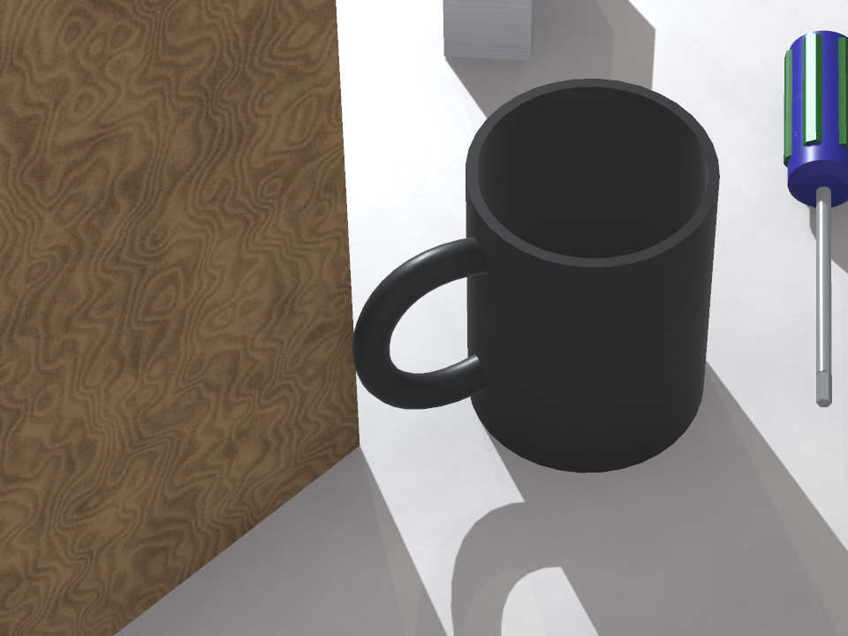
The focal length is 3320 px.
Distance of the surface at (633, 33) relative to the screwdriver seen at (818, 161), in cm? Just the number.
9.0
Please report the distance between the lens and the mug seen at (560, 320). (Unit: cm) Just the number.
85.8
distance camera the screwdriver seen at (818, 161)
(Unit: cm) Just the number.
95.0
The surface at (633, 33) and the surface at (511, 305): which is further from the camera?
surface at (633, 33)
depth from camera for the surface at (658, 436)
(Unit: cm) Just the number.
90.4
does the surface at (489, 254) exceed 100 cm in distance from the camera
no
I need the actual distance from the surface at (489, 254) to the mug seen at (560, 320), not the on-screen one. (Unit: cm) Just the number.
2.5
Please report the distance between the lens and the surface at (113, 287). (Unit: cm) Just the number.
78.2
